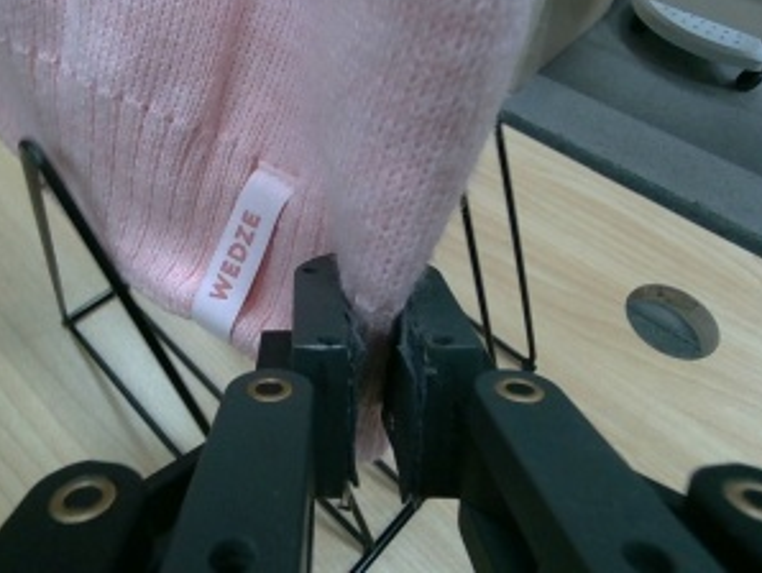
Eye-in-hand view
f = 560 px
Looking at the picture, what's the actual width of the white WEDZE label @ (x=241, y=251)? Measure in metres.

~0.011m

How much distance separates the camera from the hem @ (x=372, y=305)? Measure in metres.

~0.091m

